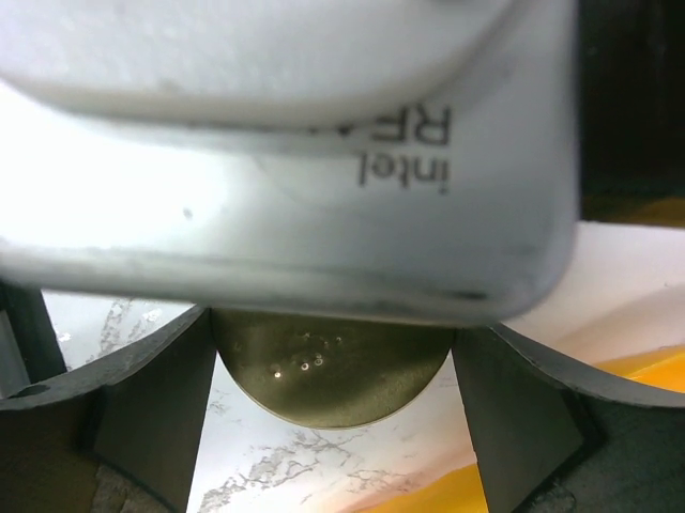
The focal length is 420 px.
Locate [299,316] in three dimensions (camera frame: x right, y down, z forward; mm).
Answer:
(-14, 19, 137)

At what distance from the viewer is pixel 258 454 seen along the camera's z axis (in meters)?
0.216

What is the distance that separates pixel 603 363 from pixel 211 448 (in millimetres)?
203

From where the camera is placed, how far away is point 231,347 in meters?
0.138

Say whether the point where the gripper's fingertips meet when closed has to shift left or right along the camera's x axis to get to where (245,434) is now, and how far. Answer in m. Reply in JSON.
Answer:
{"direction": "left", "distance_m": 0.047}

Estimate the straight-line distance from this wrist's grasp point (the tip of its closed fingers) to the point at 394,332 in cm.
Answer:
2.3

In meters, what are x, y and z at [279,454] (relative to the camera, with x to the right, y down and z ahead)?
(-0.031, 0.102, 0.216)

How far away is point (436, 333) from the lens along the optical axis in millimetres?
139

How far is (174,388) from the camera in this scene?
0.106 meters

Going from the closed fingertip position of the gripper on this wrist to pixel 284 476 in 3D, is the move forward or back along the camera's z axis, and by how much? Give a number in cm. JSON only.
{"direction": "forward", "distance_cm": 6.8}

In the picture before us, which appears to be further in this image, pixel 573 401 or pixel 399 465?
pixel 399 465

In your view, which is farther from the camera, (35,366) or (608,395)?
(35,366)

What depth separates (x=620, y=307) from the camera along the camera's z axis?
0.201 m

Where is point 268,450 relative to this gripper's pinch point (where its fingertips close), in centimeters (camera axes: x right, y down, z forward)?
(-3.6, 7.9, 6.7)

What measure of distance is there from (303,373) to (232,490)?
12.4 centimetres

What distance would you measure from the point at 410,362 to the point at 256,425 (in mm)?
113

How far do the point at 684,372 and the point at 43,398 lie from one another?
195 millimetres

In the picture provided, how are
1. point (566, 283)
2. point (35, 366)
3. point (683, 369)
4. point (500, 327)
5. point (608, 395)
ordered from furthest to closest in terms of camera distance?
1. point (35, 366)
2. point (566, 283)
3. point (683, 369)
4. point (500, 327)
5. point (608, 395)

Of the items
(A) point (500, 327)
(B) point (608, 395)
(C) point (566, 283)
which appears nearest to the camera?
(B) point (608, 395)

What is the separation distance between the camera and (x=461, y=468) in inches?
7.53

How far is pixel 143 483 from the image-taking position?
0.089 metres

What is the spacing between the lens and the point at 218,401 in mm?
215

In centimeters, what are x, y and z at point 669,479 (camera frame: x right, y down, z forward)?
(4.4, 2.9, 5.5)

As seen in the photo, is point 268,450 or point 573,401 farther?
point 268,450

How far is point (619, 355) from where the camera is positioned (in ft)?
0.666

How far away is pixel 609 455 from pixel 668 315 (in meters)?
0.183
